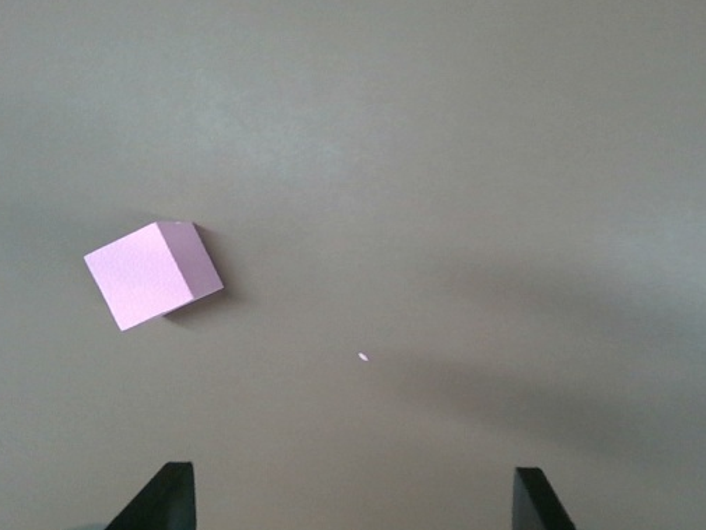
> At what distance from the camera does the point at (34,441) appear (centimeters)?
The point at (34,441) sits about 48.6 cm away.
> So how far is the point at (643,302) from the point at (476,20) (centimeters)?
Best guess: 25.1 cm.
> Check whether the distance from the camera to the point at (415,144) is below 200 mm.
Nope
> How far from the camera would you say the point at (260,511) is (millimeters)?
The depth is 466 mm.
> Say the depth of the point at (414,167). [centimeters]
Roughly 42.0 cm from the viewpoint.
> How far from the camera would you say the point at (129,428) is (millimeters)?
Roughly 473 mm from the viewpoint.
